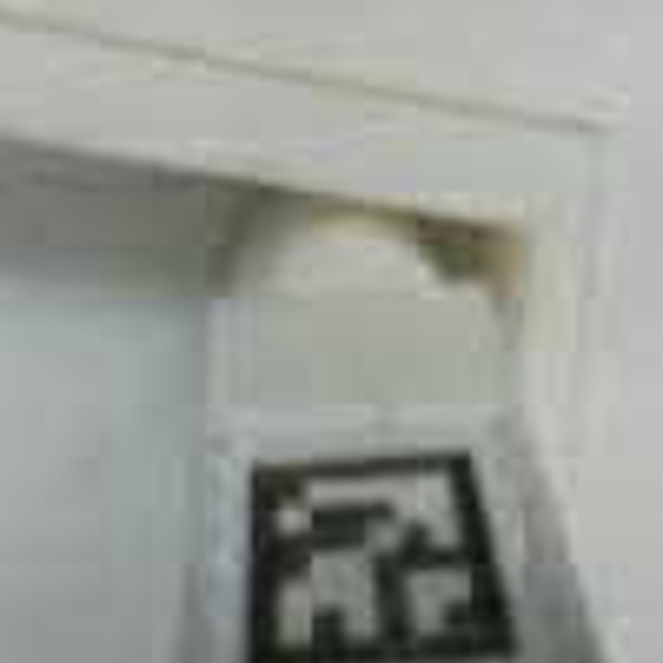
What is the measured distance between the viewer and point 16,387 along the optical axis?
0.467 ft

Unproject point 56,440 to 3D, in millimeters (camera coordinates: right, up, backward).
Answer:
(-38, -8, -144)

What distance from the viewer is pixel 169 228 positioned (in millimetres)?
141

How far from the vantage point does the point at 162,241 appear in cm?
14.1

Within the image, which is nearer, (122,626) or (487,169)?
(487,169)

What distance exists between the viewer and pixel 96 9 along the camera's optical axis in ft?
0.36

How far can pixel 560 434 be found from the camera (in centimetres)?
12.1

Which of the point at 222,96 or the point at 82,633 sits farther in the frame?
the point at 82,633

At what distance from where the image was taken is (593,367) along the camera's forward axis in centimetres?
12.0

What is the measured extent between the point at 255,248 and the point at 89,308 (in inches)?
0.98

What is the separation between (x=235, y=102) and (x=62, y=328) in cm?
4.1

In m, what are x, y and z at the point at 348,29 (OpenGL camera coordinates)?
(0.002, 0.018, -0.113)

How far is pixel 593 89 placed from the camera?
0.381ft

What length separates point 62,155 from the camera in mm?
138

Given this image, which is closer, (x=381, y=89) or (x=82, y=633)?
(x=381, y=89)

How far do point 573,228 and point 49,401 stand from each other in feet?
0.23

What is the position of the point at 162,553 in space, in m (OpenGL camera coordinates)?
(-0.024, -0.018, -0.148)

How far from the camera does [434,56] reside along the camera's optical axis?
115 mm

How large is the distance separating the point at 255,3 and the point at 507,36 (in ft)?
0.09
